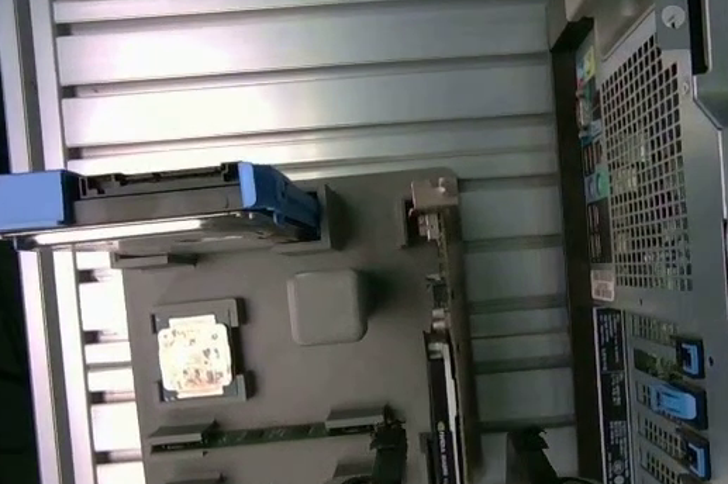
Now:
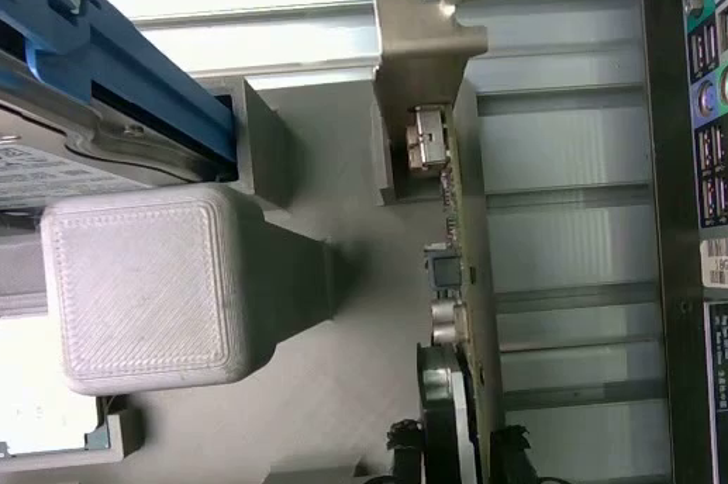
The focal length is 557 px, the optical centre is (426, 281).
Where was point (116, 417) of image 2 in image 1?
[241, 376]
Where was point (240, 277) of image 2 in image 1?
[358, 302]
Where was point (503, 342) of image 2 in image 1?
[473, 332]
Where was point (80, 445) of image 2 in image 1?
[220, 392]
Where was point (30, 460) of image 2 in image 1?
[190, 401]
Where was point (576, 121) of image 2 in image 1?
[519, 195]
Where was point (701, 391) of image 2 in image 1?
[592, 361]
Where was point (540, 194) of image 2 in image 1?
[496, 240]
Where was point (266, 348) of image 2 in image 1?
[365, 328]
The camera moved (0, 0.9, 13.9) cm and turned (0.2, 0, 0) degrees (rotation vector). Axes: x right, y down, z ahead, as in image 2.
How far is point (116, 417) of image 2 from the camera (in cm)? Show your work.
Match in image 1: (241, 376)
Lens distortion: small
Corrected for the turn = (241, 376) rotated by (-0.2, 0, 0) degrees = (241, 378)
Shift in x = 241 − 116 = 125 px
Pixels from centre = 241 − 426 = -185 px
Depth = (focal length × move right − pixels from centre × move ahead) ÷ shift = (557 × 0 − (-185) × 13.9) ÷ 125 = (0 − (-2571.5)) ÷ 125 = 2571.5 ÷ 125 = 20.6 cm
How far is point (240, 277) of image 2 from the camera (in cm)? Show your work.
Match in image 1: (358, 302)
Lens distortion: small
Corrected for the turn = (358, 302) rotated by (-0.2, 0, 0) degrees = (358, 304)
Shift in x = 358 − 240 = 118 px
Pixels from centre = 358 − 426 = -68 px
Depth = (focal length × move right − pixels from centre × move ahead) ÷ shift = (557 × 0 − (-68) × 13.9) ÷ 118 = (0 − (-945.2)) ÷ 118 = 945.2 ÷ 118 = 8.0 cm
